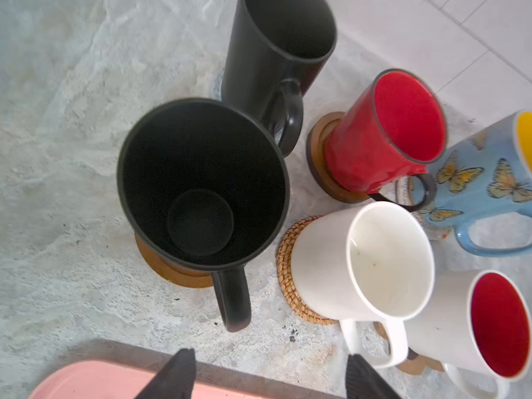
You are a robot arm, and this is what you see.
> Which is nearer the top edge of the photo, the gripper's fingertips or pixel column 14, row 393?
The gripper's fingertips.
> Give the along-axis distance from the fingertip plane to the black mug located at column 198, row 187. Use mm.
144 mm.
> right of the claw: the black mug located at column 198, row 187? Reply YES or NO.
NO.
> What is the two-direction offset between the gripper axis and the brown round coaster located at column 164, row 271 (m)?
0.087 m left / 0.039 m down.
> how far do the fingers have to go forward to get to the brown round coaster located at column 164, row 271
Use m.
0.105 m.
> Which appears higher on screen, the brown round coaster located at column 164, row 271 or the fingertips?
The brown round coaster located at column 164, row 271.
